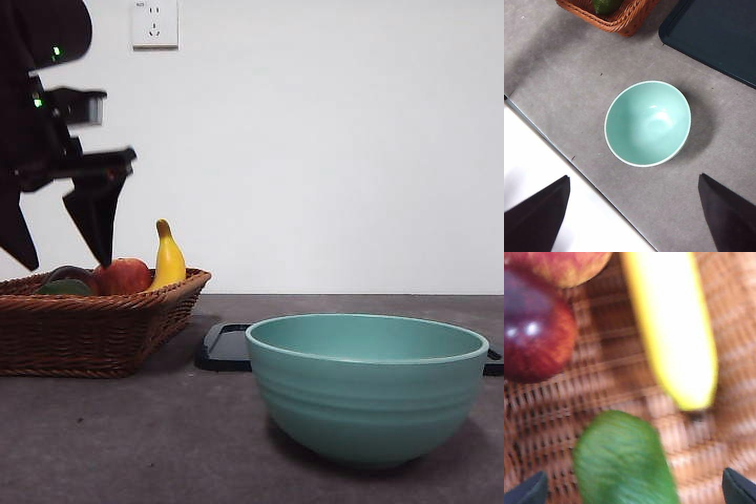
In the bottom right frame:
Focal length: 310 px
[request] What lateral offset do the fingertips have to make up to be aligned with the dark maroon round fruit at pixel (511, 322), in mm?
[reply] Left: 62mm
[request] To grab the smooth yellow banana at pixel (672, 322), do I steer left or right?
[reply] Right
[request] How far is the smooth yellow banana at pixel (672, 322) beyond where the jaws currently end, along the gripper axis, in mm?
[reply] Approx. 75mm
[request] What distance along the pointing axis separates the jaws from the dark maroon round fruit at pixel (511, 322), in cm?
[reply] Approx. 5.1cm
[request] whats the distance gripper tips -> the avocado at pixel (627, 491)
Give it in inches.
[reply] Approx. 1.0in
